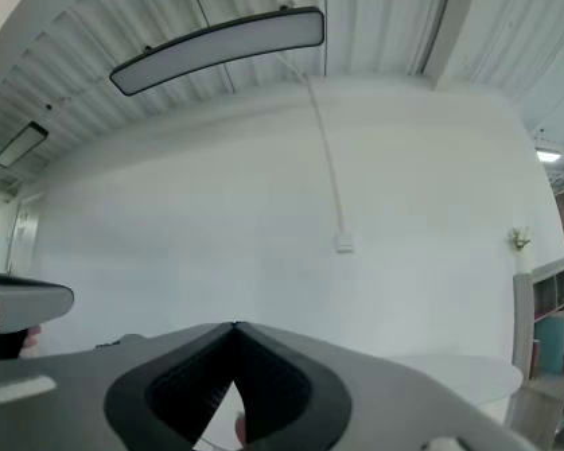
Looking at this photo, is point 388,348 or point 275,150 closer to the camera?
point 388,348

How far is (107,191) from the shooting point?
1.251 meters

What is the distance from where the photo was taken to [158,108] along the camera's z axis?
139.4 centimetres

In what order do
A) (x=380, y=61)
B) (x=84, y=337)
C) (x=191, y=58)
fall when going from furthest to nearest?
1. (x=380, y=61)
2. (x=84, y=337)
3. (x=191, y=58)

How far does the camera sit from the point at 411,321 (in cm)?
91.4

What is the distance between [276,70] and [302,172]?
862mm

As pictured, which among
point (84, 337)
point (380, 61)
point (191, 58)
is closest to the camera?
point (191, 58)

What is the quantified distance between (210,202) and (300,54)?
3.961 feet

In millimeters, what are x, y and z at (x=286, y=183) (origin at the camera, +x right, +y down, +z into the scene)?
(27, -237, 1150)

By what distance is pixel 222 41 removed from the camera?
0.723 meters

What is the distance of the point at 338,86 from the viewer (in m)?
1.338

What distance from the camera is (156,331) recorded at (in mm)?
955

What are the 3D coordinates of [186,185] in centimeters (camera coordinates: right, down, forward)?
(-61.6, -26.7, 120.0)

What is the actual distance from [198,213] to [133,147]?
0.980 metres

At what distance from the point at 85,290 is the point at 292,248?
1549 mm

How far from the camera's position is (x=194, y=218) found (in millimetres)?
1129

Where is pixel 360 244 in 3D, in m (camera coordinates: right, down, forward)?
(0.397, 0.095, 1.032)

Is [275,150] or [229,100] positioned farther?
[229,100]

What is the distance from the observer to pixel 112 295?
1021 millimetres

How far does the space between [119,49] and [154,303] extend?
1.717 m

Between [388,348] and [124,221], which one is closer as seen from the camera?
[388,348]

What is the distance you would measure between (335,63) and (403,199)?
1.079 metres

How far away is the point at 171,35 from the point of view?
848 millimetres
